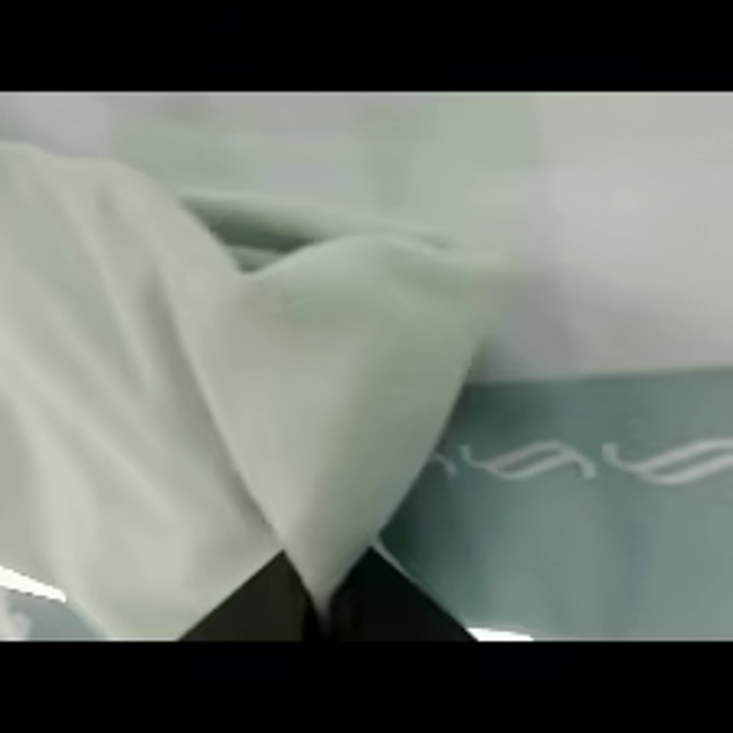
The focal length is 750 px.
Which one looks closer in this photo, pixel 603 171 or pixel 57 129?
pixel 603 171

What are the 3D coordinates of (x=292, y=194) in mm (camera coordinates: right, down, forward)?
(-7, -54, 191)

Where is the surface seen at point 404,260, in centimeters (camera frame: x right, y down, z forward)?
(2.0, -3.4, 17.4)

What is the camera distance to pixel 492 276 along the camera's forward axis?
0.166 metres

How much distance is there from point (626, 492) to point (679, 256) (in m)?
0.052

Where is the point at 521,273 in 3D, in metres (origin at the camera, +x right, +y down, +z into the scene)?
(0.044, -0.029, 0.163)

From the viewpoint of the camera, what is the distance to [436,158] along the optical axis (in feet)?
0.542

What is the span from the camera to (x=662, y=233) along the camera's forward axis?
0.142 meters

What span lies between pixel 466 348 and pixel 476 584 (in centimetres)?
6.5

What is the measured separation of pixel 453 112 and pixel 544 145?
2.2 centimetres

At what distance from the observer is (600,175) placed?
0.144 meters

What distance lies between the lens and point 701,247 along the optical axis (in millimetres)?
139

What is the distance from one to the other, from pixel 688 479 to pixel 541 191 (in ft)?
0.219

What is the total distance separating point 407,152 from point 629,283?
0.057 m

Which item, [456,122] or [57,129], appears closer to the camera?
[456,122]

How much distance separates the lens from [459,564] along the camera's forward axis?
7.82 inches

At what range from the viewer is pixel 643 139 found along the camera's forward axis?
0.136 meters

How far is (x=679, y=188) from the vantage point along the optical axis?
13.6 centimetres

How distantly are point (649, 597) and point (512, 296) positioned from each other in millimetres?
75

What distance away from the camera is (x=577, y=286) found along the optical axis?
15.6 cm
